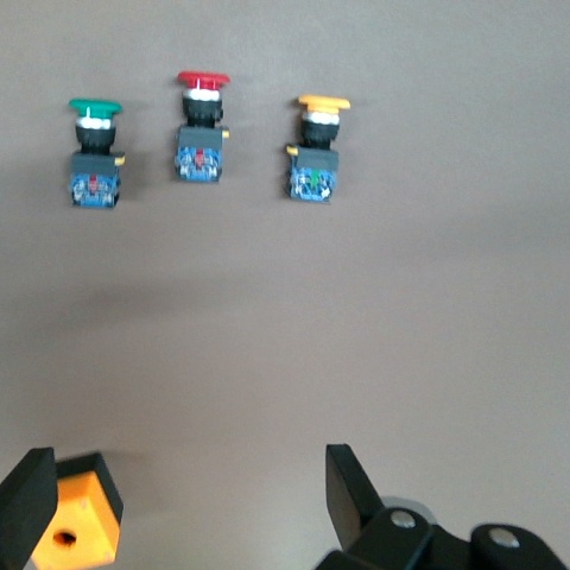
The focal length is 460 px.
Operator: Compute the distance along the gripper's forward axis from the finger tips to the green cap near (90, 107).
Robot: 18.4 centimetres
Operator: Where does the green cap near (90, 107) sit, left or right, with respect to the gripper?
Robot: left
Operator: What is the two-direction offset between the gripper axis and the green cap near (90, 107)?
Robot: 8.0 centimetres left and 16.8 centimetres up
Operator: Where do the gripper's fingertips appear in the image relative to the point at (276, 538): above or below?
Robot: above
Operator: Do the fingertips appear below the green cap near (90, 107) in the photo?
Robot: yes
